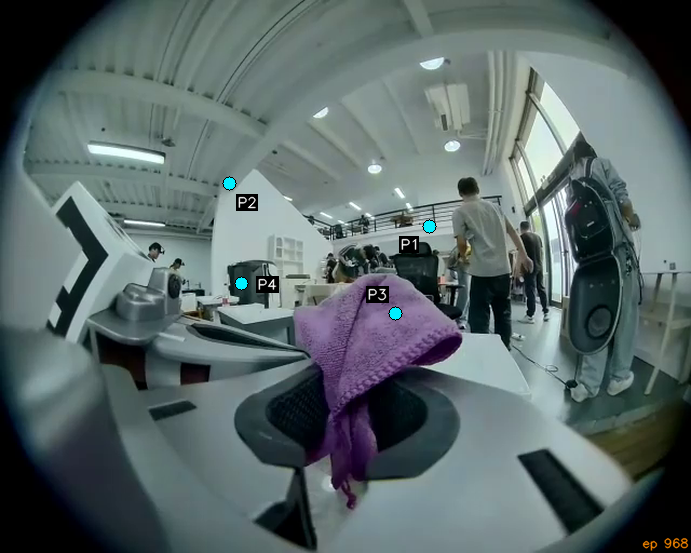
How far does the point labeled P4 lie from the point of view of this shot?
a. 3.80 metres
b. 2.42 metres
b. 2.42 metres
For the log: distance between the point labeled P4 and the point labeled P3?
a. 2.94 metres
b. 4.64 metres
a. 2.94 metres
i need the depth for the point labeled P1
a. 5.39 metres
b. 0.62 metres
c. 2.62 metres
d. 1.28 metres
a. 5.39 metres
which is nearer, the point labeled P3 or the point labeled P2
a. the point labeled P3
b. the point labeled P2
a. the point labeled P3
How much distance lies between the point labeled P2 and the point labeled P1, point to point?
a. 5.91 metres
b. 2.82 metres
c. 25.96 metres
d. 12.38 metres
a. 5.91 metres
